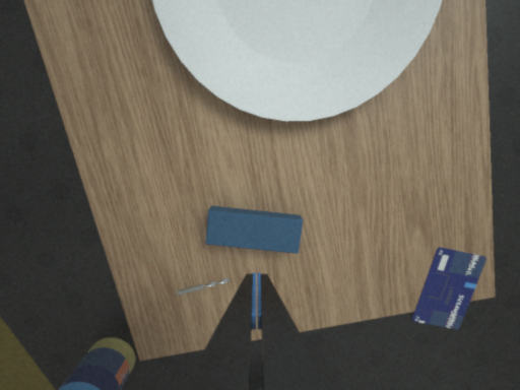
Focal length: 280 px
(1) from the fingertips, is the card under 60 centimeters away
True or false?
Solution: true
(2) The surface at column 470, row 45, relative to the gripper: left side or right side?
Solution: right
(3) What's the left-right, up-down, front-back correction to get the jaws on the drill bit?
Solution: left: 5.6 centimeters; down: 7.7 centimeters; forward: 12.7 centimeters
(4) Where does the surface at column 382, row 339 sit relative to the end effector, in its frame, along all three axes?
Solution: right: 13.7 centimeters; down: 14.4 centimeters; forward: 13.3 centimeters
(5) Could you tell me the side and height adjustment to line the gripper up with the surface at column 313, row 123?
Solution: right: 5.3 centimeters; up: 8.6 centimeters
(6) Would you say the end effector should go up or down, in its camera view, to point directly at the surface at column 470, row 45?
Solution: up
